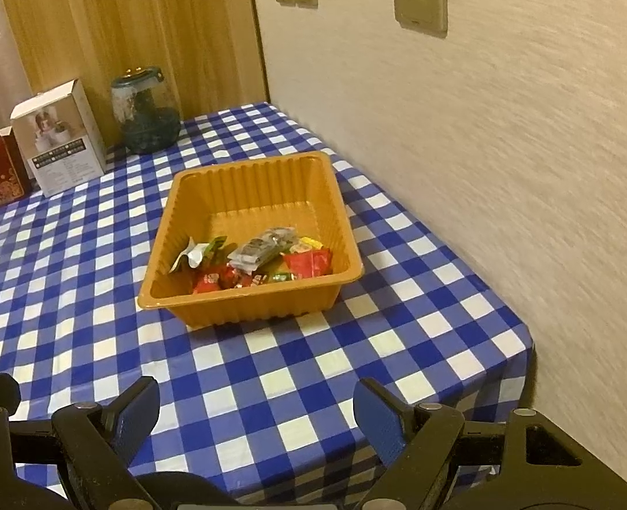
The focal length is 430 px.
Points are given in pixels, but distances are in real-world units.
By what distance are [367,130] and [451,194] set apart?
7.51 inches

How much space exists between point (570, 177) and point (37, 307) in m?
0.616

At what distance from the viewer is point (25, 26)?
63.4cm

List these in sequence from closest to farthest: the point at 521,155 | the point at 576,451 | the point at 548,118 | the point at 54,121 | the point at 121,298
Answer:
the point at 576,451 < the point at 548,118 < the point at 521,155 < the point at 121,298 < the point at 54,121

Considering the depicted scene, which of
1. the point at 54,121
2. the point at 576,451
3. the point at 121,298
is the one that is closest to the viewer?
the point at 576,451

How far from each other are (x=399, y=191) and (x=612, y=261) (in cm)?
33.7

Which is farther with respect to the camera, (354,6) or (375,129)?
(375,129)

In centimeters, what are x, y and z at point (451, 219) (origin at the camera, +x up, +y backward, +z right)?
(4.3, -49.2, 16.4)

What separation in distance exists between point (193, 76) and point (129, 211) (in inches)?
15.49

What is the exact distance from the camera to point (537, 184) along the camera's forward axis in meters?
0.347

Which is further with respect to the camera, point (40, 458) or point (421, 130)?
point (421, 130)

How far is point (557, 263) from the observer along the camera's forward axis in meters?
0.349

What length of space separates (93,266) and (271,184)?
0.275m

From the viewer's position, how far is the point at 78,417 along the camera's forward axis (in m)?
0.078

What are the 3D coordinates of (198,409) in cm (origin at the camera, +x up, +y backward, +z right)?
(-13.8, -35.9, -10.1)

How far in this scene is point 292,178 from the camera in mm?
595

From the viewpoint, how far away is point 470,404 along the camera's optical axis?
0.381m

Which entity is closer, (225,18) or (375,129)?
(375,129)

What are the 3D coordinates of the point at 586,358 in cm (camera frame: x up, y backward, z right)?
(-8.9, -33.3, 25.6)

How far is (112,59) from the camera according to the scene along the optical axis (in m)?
0.763

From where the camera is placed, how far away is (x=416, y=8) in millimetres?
397

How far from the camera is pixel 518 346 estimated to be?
1.264 feet

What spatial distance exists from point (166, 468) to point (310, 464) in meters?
0.119
